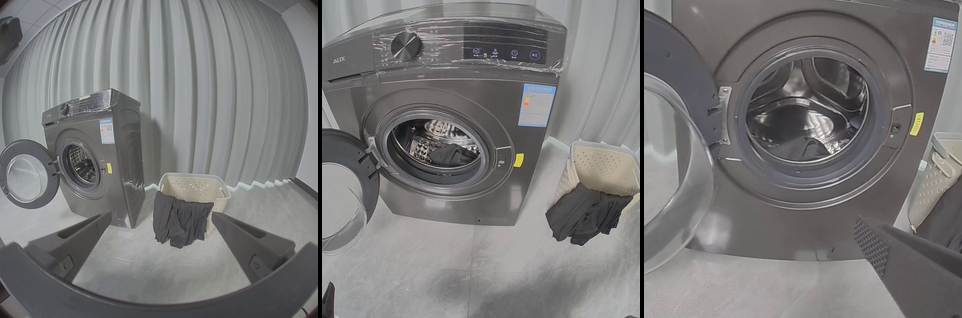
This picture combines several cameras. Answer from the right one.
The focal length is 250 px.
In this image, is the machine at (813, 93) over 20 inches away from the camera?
yes
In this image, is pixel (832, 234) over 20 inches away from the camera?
yes
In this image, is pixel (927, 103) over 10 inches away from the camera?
yes
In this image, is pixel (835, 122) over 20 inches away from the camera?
yes
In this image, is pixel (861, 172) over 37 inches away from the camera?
no
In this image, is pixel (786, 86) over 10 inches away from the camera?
yes
